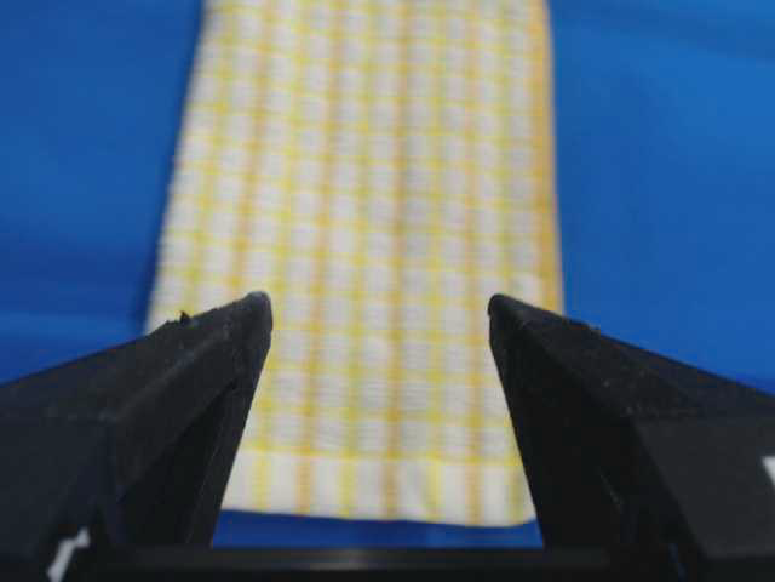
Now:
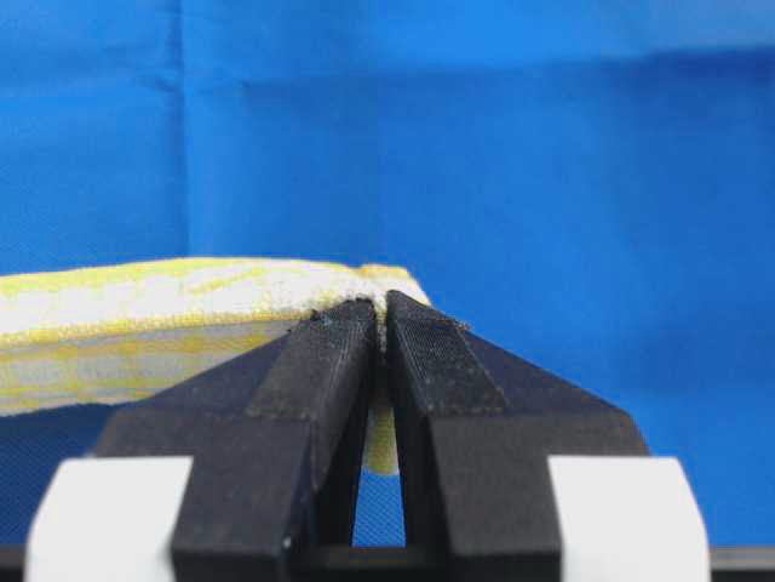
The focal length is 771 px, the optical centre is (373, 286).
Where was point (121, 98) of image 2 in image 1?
out of view
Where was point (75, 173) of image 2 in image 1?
out of view
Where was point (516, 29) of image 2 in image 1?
out of view
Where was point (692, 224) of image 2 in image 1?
out of view
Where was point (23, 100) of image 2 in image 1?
out of view
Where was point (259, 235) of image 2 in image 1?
out of view
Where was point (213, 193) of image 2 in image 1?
out of view
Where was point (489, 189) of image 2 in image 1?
out of view
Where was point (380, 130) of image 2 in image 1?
out of view
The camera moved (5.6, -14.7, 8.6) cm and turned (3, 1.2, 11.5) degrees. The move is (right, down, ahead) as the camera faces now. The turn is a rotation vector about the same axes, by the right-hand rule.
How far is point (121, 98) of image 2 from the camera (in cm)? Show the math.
Match in image 1: out of view, so can't triangulate
Estimated depth ≈ 29.3 cm
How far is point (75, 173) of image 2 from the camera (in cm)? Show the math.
Match in image 1: out of view, so can't triangulate
Estimated depth ≈ 27.6 cm
